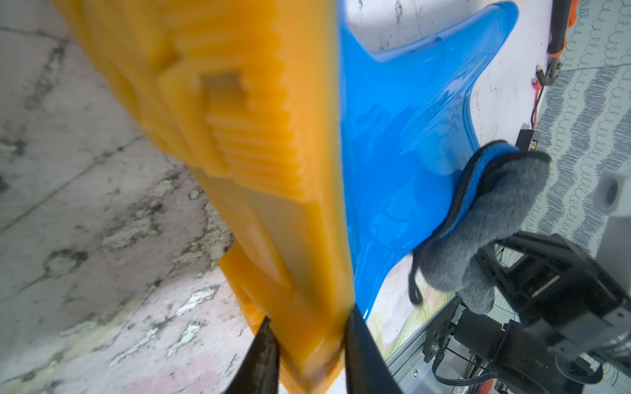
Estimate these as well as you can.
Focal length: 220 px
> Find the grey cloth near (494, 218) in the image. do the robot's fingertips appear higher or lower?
lower
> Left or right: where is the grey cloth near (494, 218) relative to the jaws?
right
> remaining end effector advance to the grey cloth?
about 3.8 inches
